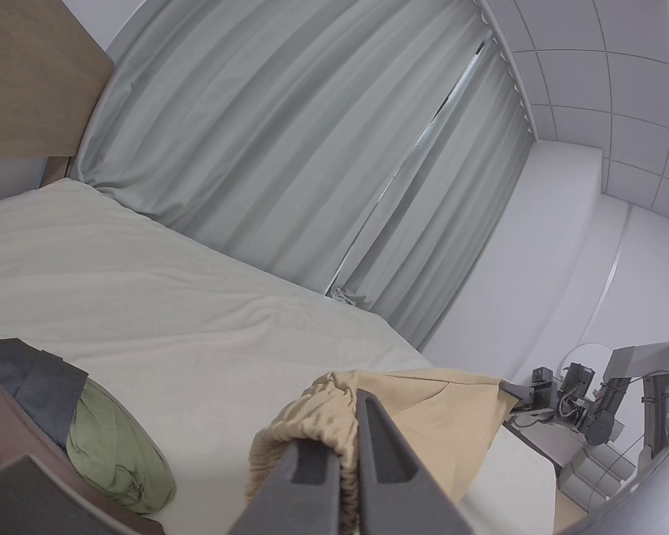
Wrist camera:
Question: the depth at the spot at (275, 119)? I need it in meters.
Answer: 0.95m

Question: In terms of distance from the camera, by what margin does the spot at (504, 346) exceed the spot at (209, 298)? I need it in meters.
Answer: 1.14m

Question: Estimate the camera's range to the spot at (349, 165). I need it in meters.
Answer: 1.17m

Question: Which is farther from the spot the photo was taken from, the spot at (505, 214) or the spot at (471, 107)?
Answer: The spot at (505, 214)

